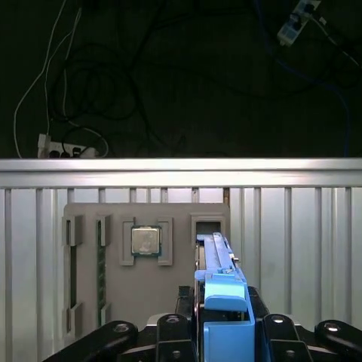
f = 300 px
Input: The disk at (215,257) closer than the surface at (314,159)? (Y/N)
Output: Y
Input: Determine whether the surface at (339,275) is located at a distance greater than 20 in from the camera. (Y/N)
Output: N
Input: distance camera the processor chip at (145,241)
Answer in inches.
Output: Its depth is about 14.3 in.
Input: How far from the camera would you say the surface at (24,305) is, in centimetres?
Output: It's roughly 39.3 cm from the lens.
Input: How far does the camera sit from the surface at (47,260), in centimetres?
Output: It's about 39.2 cm away.
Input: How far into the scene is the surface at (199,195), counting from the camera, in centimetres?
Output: That's 38.2 cm.
